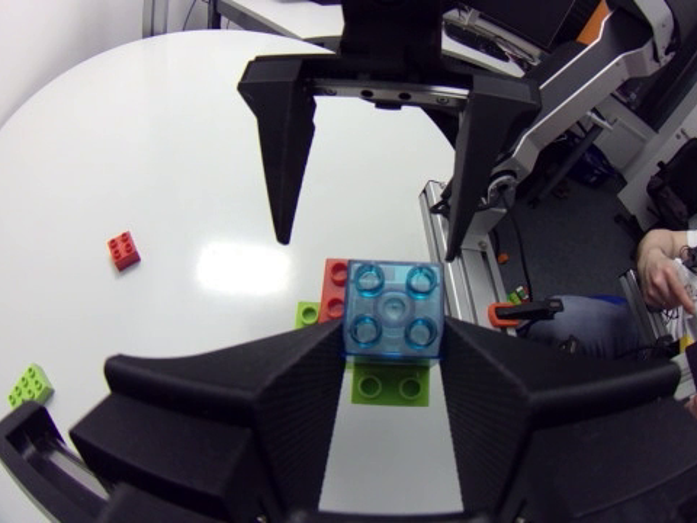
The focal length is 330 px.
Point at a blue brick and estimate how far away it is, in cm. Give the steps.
Position in the image: (392, 308)
Edge pixels: (391, 360), (394, 262)
Apparent size = sqrt((394 - 391)^2 + (360 - 262)^2) = 98 px
Real size ≈ 3.0 cm
Distance from the camera = focal length * real size / apparent size = 330 * 3.0 / 98 = 10.1 cm
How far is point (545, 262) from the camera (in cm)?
164.8
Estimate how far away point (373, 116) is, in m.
0.60
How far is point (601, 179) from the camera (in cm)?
242.2
